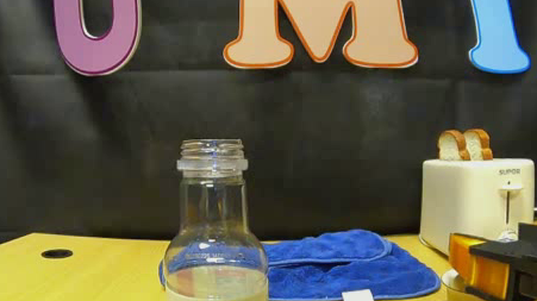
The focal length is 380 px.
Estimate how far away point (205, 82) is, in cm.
63.0
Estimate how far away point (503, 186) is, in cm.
43.8
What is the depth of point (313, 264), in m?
0.493
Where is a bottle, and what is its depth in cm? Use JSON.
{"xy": [214, 264], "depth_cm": 18.6}
